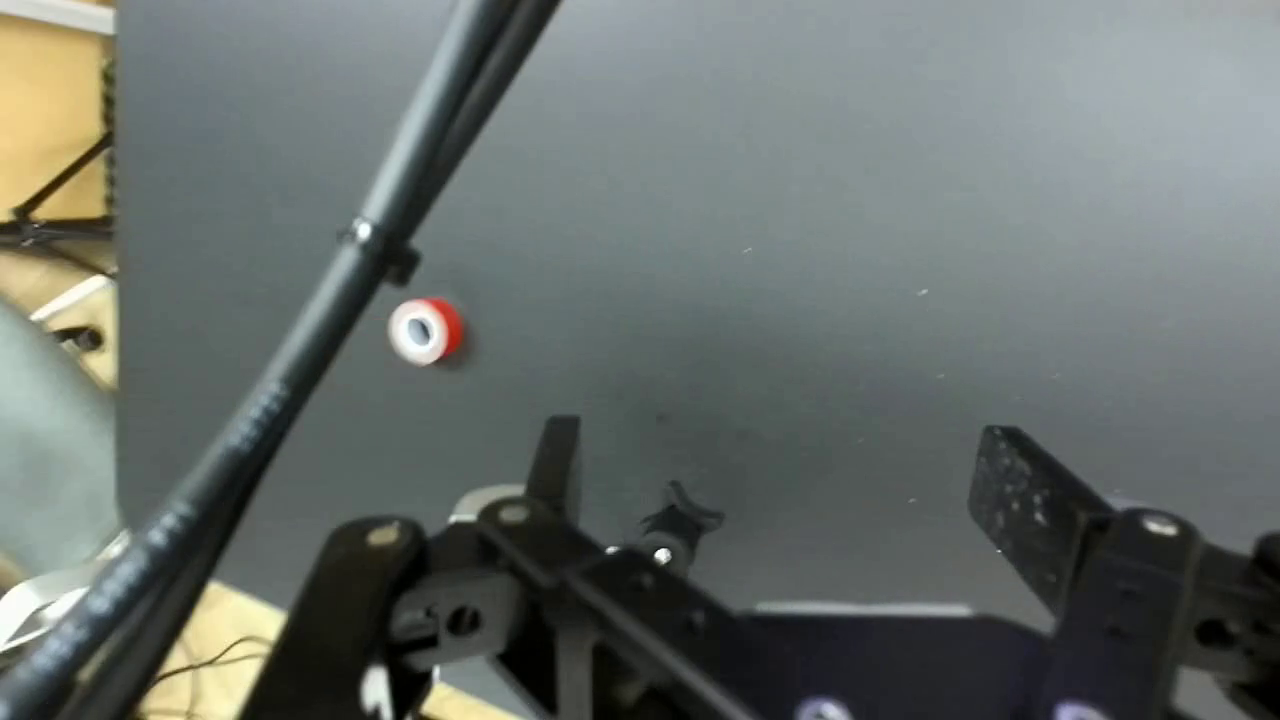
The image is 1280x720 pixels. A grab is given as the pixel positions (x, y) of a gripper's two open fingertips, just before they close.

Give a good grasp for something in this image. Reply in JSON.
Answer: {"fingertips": [[413, 287], [445, 368]]}

